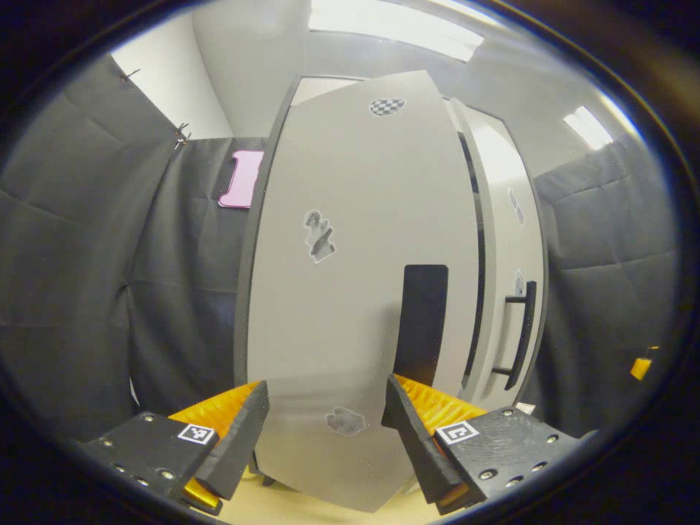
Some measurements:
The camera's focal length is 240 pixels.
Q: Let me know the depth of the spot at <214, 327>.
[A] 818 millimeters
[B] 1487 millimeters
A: A
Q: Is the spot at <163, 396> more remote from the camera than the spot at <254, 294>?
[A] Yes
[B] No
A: A
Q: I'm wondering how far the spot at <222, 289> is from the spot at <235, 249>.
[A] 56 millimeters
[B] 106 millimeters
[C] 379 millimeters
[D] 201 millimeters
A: D
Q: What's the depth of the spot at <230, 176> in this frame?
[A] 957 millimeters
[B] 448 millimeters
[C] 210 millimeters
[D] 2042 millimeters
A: A
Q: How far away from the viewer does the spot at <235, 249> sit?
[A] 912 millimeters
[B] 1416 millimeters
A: A
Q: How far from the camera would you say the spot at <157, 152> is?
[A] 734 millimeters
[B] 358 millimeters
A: A
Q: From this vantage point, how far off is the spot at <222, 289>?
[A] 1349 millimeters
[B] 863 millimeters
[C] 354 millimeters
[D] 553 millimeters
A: B
